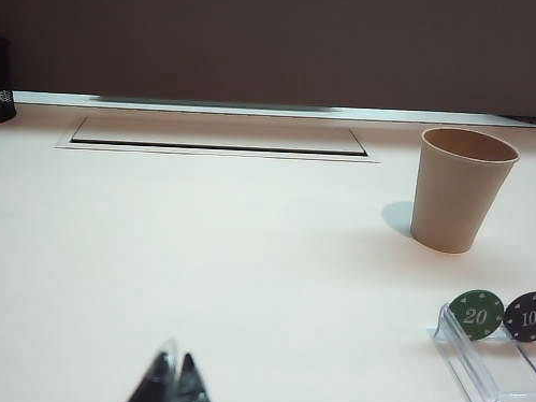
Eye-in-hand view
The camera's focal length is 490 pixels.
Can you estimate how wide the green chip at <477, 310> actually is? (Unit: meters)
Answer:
0.03 m
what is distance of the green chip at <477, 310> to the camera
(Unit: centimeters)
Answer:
32 cm
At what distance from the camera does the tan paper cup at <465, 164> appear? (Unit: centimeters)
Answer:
38 cm
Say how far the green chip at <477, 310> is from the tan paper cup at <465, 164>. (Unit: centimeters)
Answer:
12 cm
